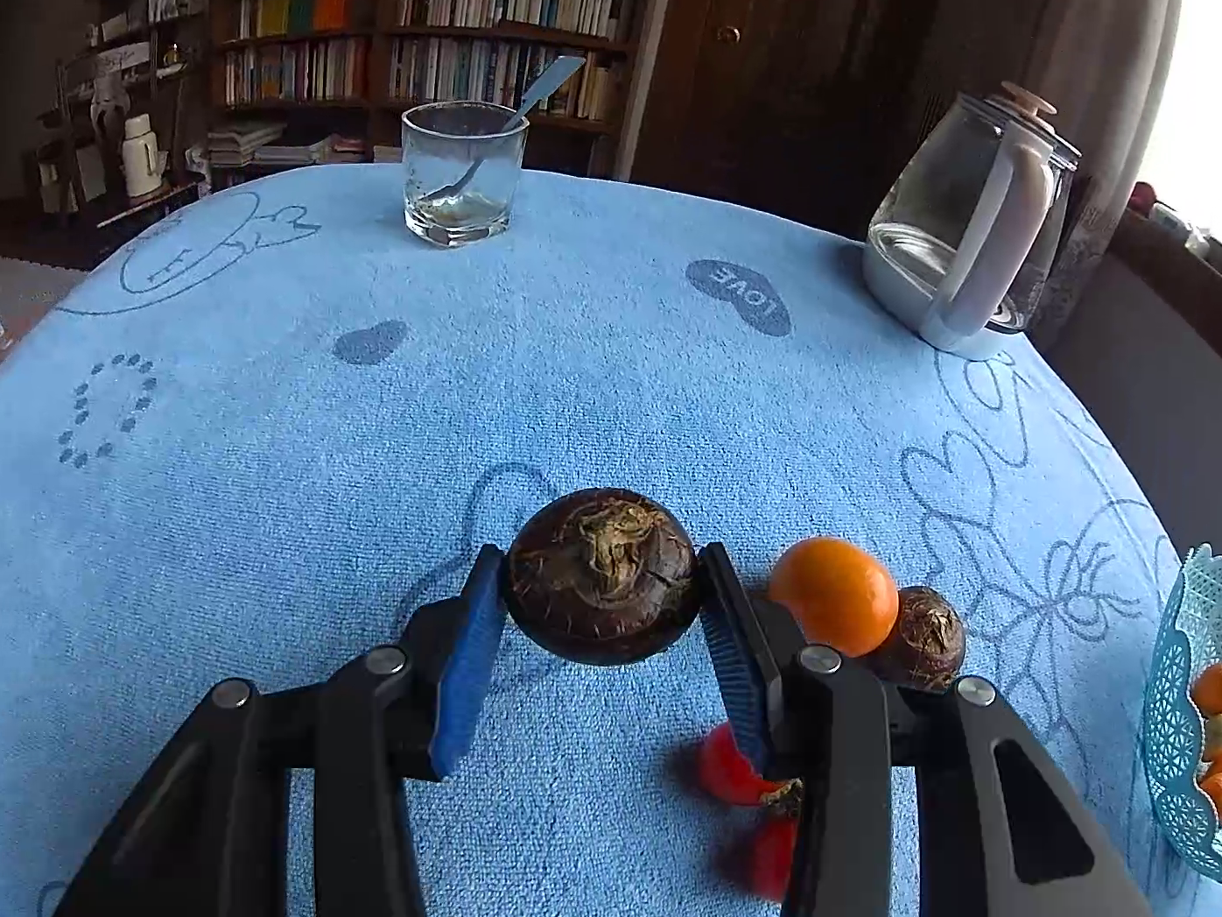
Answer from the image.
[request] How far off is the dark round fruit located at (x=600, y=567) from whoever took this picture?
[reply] 4 inches.
